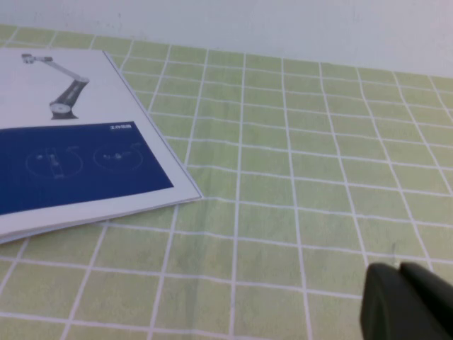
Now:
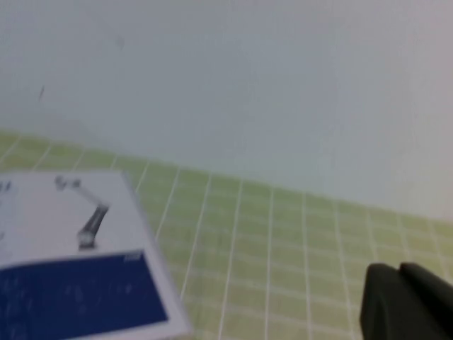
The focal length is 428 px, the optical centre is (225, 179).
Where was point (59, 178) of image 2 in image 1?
[25, 56]
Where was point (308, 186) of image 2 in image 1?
[325, 53]
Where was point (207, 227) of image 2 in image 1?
[209, 98]
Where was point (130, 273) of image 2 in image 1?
[120, 141]
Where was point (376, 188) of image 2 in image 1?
[406, 46]
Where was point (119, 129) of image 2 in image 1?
[92, 0]
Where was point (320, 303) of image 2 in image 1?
[355, 162]
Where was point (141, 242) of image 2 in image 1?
[130, 115]
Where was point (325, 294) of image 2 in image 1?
[360, 153]
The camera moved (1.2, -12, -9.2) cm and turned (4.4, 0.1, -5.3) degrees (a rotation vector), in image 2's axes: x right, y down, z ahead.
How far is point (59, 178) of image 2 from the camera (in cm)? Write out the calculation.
Same point in image 1: (25, 56)
Lens distortion: small
With the camera's turn undone = (25, 56) rotated by (-4.4, -0.1, 5.3) degrees = (39, 73)
Disparity in y = 73 - 178 = -105 px
Pixels from centre = 73 - 179 = -106 px
Depth = (focal length · move down - pixels from centre · move ahead) / disparity = (428 · (-12) - (-106) · (-9.2)) / (-105) = (-5136 - 975.2) / (-105) = -6111.2 / (-105) = 58.2 cm
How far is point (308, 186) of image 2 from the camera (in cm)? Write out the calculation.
Same point in image 1: (325, 53)
Lens distortion: small
With the camera's turn undone = (325, 53) rotated by (-4.4, -0.1, 5.3) degrees = (332, 97)
Disparity in y = 97 - 186 = -89 px
Pixels from centre = 97 - 179 = -82 px
Depth = (focal length · move down - pixels from centre · move ahead) / disparity = (428 · (-12) - (-82) · (-9.2)) / (-89) = (-5136 - 754.4) / (-89) = -5890.4 / (-89) = 66.2 cm
